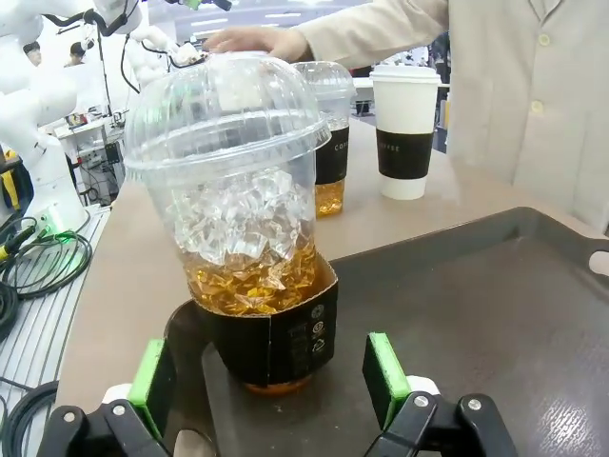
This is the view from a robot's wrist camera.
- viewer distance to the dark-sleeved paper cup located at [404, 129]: 38 cm
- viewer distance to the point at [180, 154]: 11 cm
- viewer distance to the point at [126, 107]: 226 cm
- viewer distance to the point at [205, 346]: 23 cm
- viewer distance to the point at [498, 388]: 18 cm
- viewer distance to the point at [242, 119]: 11 cm
